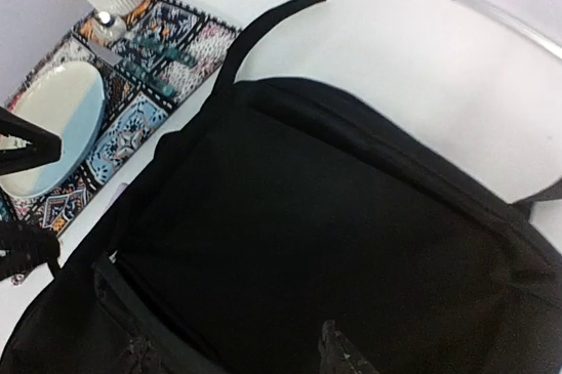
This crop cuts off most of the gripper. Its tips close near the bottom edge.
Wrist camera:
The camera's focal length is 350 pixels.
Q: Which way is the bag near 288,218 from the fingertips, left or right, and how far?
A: right: 3.1 cm
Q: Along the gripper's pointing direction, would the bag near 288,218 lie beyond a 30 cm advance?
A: nope
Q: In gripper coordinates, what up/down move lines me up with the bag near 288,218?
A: down: 6.7 cm
